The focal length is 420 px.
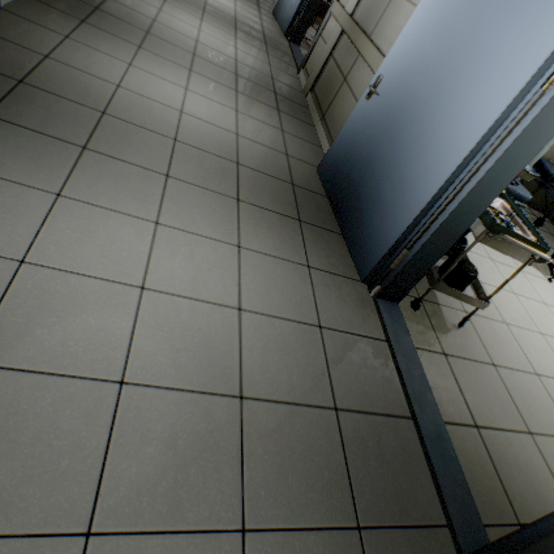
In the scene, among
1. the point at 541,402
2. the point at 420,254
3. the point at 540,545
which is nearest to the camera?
the point at 540,545

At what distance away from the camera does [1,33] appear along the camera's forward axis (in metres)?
3.08

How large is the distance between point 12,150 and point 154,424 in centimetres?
169

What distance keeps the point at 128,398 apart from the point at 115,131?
193 centimetres

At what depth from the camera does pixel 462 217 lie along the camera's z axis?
7.91 feet

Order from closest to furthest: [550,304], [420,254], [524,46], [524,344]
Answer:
[524,46] < [420,254] < [524,344] < [550,304]

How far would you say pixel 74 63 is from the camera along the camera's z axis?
3.26 metres

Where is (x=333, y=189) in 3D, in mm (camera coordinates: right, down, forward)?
(494, -765, 3505)

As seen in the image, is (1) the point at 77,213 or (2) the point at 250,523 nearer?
(2) the point at 250,523

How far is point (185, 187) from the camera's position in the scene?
2823mm

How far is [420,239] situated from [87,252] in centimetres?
188

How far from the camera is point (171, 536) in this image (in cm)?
153

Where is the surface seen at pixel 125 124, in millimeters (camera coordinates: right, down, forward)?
(-1063, -1102, 3003)

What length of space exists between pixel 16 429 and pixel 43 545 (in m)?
0.36

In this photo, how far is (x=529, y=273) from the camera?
4675mm

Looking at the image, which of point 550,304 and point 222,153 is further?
point 550,304

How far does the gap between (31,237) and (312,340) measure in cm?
147

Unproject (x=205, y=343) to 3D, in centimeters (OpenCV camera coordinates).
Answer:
(-32, 30, 208)

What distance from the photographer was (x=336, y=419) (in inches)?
83.2

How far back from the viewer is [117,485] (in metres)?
1.56

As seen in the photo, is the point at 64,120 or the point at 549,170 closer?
the point at 64,120

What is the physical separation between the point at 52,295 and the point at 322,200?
226 cm

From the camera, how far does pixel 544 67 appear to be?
1861 mm
